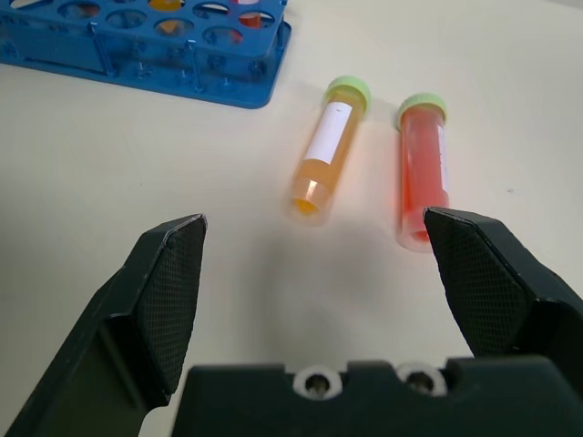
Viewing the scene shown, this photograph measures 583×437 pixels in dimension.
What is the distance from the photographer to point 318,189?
0.209 meters

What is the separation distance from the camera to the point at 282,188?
229mm

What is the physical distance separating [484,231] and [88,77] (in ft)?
0.960

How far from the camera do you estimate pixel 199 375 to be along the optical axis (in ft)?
0.170

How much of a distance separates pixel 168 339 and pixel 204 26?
249 millimetres

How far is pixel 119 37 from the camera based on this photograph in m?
0.247

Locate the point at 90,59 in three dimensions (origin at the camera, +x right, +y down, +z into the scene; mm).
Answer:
(-146, -117, 263)

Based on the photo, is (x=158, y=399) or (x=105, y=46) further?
(x=105, y=46)

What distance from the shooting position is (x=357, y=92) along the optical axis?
0.819 ft

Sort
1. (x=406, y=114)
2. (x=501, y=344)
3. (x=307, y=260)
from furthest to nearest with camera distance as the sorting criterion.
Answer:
(x=406, y=114) → (x=307, y=260) → (x=501, y=344)

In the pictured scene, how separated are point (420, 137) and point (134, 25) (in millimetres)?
219

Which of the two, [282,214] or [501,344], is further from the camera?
[282,214]

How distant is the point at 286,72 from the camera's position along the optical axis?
0.298 meters

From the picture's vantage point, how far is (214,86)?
26.9 cm

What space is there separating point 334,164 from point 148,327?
0.168 meters

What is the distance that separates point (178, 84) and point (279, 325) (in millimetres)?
194

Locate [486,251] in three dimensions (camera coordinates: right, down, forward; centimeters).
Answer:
(4.0, 0.7, 7.2)

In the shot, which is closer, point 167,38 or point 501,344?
point 501,344

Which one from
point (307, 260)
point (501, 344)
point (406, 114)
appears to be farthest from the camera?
point (406, 114)

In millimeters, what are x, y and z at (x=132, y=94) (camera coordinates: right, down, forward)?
(-116, -93, 267)

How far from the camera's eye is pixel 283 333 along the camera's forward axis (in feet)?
0.575

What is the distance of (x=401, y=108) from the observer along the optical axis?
0.256m

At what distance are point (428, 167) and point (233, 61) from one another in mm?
153
